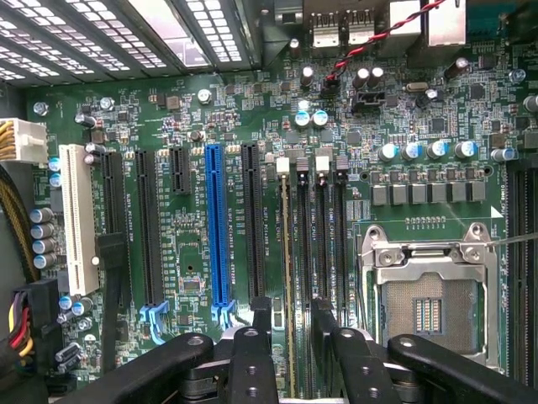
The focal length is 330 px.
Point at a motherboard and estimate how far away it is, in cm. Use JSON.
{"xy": [249, 185], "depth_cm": 18.9}
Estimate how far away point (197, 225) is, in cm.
19.6
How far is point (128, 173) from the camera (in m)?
0.197
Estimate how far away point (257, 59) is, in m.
0.177
